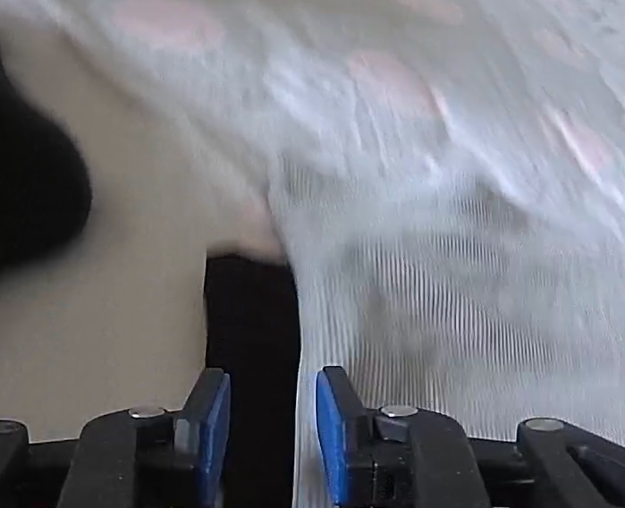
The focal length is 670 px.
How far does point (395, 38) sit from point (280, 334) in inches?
12.42

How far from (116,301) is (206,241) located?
0.165ft

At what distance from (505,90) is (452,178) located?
19.0 cm

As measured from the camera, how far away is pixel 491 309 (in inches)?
10.62

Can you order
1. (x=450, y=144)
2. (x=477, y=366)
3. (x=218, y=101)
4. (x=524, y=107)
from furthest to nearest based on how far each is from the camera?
(x=524, y=107) → (x=450, y=144) → (x=218, y=101) → (x=477, y=366)

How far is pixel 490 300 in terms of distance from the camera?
273 mm

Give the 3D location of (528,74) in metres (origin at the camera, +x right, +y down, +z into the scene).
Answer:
(0.181, -0.147, 0.519)

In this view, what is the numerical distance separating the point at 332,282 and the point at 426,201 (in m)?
0.089

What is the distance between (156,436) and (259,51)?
32.7cm

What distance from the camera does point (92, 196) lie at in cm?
26.7

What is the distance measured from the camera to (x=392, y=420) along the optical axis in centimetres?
10.3

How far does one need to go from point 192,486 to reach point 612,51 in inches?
27.84

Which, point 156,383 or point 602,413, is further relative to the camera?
point 602,413

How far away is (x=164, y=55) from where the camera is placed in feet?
1.157

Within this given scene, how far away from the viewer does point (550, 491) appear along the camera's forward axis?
81mm

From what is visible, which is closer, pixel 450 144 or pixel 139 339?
pixel 139 339

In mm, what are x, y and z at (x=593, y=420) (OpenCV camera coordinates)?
(113, 68, 246)

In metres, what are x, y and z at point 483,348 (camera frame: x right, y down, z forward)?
(0.066, 0.037, 0.252)

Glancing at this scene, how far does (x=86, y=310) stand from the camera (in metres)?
0.229

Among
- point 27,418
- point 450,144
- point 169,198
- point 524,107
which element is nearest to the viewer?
point 27,418

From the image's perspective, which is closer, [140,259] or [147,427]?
[147,427]

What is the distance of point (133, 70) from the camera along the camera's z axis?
1.090 feet

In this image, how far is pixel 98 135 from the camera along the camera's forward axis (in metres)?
0.293
